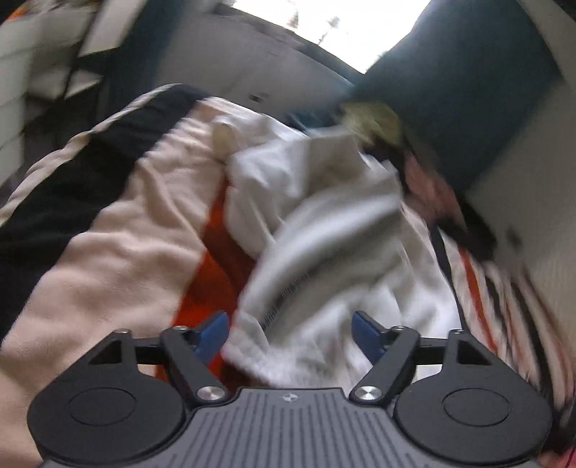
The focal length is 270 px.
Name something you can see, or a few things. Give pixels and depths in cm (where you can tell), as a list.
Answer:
- striped blanket (119,223): 21.7 cm
- white trousers (324,230)
- dark teal curtain (464,83): 130.8 cm

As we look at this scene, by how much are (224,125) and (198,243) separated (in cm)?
19.5

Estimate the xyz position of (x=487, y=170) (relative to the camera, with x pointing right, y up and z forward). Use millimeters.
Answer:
(1710, 702, 1800)

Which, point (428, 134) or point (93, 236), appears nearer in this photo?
point (93, 236)

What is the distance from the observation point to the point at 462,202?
1922mm

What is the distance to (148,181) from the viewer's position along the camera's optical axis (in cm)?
26.0

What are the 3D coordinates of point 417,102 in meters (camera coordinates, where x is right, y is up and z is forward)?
(0.840, 0.992, 1.447)

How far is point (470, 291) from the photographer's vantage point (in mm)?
732

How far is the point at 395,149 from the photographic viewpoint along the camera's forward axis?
139.2 centimetres

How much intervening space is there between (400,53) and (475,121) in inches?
32.09

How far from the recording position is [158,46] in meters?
1.131

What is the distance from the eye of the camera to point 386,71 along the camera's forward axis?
130.0 cm

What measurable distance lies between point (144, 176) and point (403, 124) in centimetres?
165.1

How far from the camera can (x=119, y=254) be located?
0.198 m

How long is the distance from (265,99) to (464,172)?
5.476 feet

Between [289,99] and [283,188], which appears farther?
[289,99]

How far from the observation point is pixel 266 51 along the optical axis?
1291mm

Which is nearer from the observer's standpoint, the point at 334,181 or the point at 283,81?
the point at 334,181
